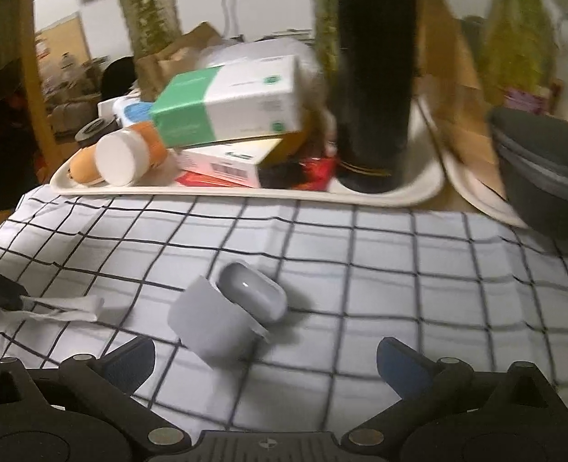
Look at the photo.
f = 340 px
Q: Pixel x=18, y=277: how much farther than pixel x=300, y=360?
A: 64 mm
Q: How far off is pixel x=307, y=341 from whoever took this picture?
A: 189 mm
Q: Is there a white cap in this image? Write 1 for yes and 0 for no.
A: 1
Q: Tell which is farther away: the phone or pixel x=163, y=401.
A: can't see any phone
